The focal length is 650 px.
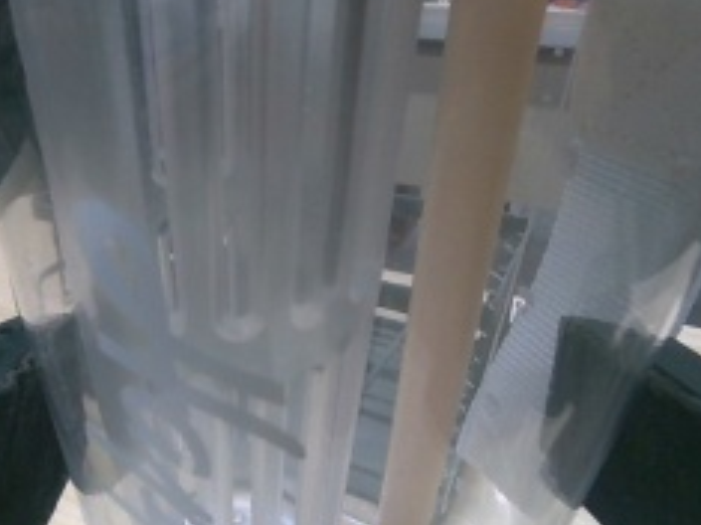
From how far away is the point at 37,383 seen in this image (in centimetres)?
7.7

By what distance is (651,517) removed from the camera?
82mm

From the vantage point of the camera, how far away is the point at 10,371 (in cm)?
7.3

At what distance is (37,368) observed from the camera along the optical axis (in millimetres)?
77

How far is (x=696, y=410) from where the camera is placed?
0.076 metres

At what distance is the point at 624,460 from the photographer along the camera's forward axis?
8.6 centimetres
